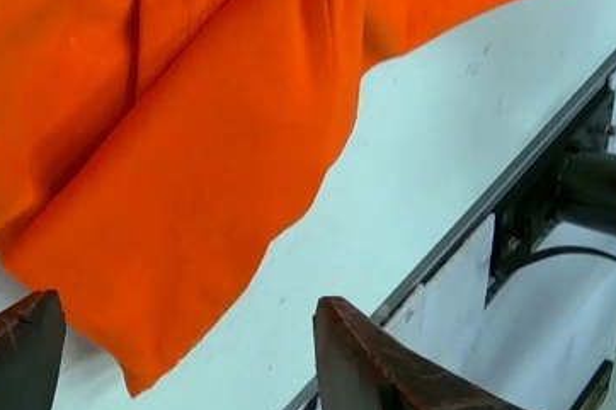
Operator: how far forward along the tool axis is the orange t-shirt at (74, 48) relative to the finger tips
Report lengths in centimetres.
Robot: 7.8
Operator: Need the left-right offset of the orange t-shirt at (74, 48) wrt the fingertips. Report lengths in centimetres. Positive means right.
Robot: -3.4
